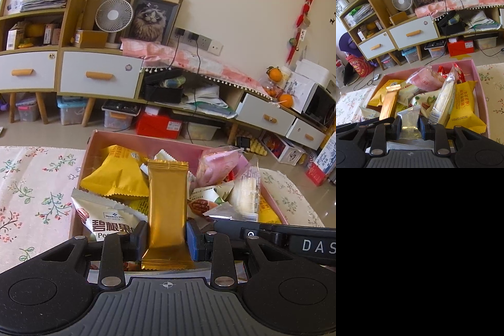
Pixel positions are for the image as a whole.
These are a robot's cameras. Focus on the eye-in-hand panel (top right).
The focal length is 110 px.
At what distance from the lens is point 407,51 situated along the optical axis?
102.6 cm

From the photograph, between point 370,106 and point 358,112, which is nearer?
point 370,106

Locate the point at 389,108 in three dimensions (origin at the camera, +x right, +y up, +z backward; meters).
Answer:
(-0.048, -0.038, -0.170)

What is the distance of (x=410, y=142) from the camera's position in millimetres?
149

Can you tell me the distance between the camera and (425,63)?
40.16 inches

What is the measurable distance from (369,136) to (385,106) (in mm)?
98

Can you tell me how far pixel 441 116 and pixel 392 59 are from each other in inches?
42.52

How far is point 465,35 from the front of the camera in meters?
0.793

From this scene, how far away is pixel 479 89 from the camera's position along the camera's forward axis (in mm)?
190

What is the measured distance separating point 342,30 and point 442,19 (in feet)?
4.179

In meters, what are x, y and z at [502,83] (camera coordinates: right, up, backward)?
(0.195, 0.005, -0.212)

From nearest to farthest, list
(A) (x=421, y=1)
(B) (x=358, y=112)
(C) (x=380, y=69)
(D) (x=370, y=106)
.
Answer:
(D) (x=370, y=106)
(B) (x=358, y=112)
(A) (x=421, y=1)
(C) (x=380, y=69)

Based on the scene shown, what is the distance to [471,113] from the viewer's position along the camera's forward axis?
0.145 meters

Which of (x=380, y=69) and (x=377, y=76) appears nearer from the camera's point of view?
(x=377, y=76)

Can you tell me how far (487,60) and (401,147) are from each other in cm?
87.5

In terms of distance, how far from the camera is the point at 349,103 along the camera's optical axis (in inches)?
15.13

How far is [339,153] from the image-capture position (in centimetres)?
4.0

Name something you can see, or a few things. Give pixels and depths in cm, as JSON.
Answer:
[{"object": "silver packet", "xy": [410, 120], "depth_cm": 12.4}, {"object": "pink box", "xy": [479, 88], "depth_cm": 18.7}]
